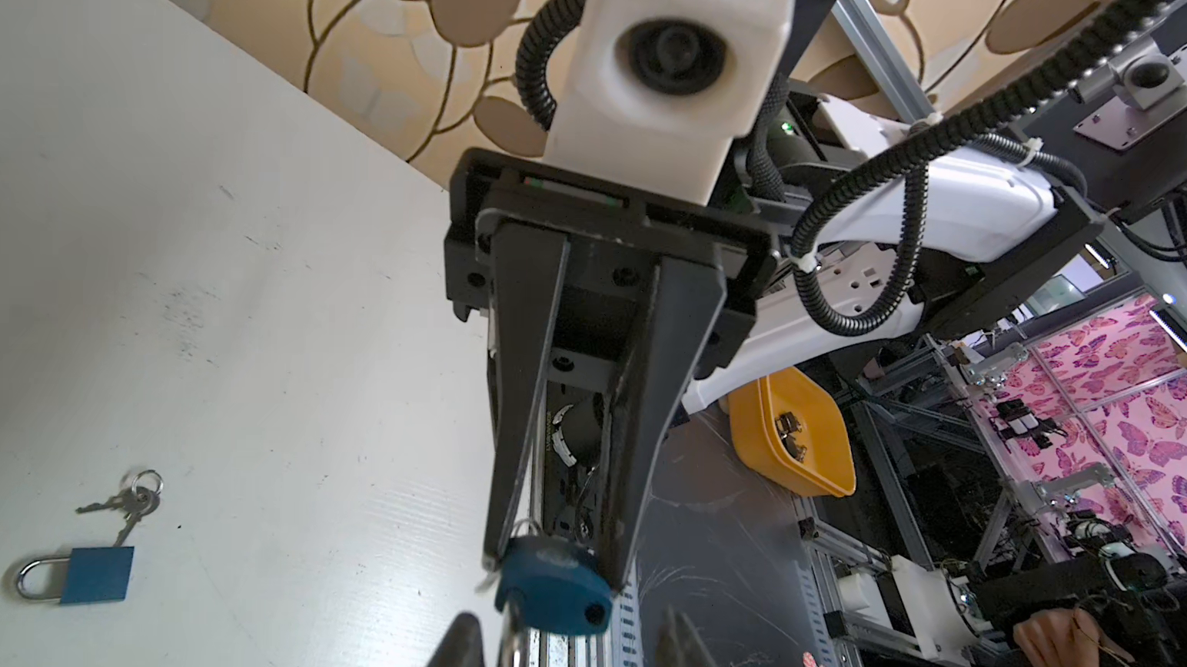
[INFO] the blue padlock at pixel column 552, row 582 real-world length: 2.4 cm.
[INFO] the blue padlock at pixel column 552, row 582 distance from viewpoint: 10.7 cm.
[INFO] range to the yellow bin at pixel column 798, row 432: 87.7 cm.
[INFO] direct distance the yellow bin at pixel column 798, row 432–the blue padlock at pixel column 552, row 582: 86.6 cm.
